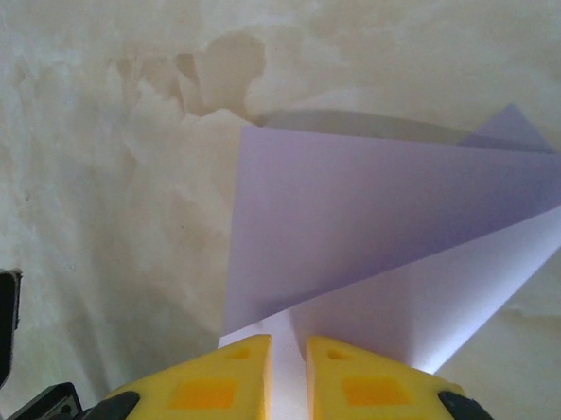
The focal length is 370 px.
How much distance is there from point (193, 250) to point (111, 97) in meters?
0.076

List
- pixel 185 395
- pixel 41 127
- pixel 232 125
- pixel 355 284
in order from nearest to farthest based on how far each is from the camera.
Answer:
pixel 185 395, pixel 355 284, pixel 232 125, pixel 41 127

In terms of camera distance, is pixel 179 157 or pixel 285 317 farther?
pixel 179 157

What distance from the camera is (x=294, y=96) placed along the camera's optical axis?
0.346 ft

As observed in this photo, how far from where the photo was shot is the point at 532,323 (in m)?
0.076

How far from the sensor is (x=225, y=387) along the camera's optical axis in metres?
0.070

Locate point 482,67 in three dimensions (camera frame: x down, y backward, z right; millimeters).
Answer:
(-30, -78, 43)

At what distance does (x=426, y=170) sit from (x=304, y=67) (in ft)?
0.146

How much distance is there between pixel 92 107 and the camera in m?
0.166

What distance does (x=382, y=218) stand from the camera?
9.2 cm

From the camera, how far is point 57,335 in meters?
0.205

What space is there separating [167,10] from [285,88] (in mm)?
61

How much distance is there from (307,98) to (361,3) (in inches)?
1.05

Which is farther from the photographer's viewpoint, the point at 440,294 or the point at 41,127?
the point at 41,127

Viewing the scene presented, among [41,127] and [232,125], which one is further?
[41,127]

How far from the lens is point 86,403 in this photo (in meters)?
0.192

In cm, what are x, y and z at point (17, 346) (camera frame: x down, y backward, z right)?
(8.8, -23.9, -16.9)

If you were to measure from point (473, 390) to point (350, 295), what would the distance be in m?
0.035

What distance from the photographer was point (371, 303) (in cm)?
9.3

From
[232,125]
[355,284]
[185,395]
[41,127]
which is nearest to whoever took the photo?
[185,395]

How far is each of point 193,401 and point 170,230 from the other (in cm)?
8.1

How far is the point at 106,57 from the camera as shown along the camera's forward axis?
0.157 metres

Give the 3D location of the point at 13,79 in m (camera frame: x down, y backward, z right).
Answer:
(-0.073, -0.210, -0.150)
